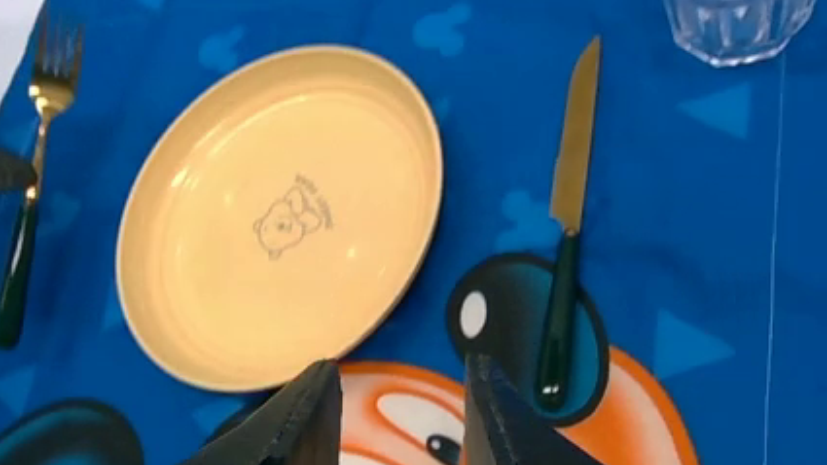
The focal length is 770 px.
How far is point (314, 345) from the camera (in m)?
0.384
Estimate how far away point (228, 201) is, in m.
0.444
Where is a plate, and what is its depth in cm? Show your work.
Position in the image: (279, 218)
Edge pixels: (146, 352), (413, 85)
Size in the image = sqrt((413 - 146)**2 + (352 - 85)**2) = 378 px
Physical size ~ 19.7 cm
Distance from the camera = focal length * physical size / size in the image = 770 * 19.7 / 378 = 40.1 cm
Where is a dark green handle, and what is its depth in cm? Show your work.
Position in the image: (561, 312)
Edge pixels: (548, 409), (570, 232)
Size in the image = sqrt((570 - 548)**2 + (409 - 232)**2) = 178 px
Physical size ~ 8.4 cm
Distance from the camera = focal length * physical size / size in the image = 770 * 8.4 / 178 = 36.3 cm
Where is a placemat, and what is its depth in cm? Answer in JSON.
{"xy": [728, 378], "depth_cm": 31.6}
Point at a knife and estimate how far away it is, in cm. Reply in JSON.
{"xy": [582, 96], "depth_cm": 38.9}
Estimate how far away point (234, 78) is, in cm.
44.9
